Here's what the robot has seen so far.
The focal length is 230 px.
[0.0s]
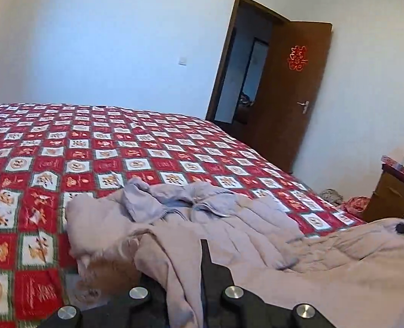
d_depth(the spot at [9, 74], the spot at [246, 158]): 40 centimetres.
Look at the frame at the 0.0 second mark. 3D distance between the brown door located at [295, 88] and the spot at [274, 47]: 69 centimetres.
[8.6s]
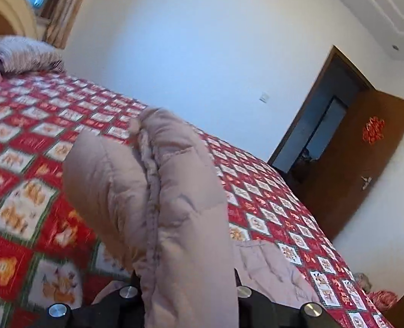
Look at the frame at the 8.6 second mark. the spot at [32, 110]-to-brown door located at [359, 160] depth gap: 156 centimetres.
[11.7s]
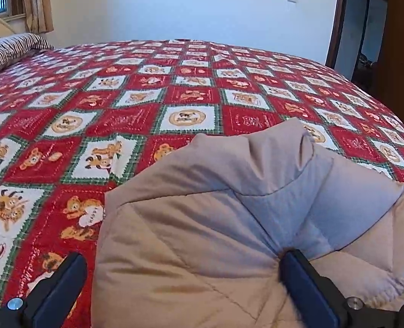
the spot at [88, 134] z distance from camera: 28 centimetres.
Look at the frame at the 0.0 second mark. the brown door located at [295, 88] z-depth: 240 centimetres.
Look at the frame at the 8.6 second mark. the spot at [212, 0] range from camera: 168 centimetres.
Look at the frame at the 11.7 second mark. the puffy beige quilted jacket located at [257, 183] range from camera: 11 centimetres.
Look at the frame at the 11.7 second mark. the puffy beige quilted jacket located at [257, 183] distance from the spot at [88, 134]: 25 centimetres.
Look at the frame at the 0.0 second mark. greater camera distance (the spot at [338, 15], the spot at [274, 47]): The spot at [274, 47].
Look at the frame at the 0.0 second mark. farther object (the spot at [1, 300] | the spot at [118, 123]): The spot at [118, 123].
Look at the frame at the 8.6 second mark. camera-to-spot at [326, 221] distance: 223 centimetres.
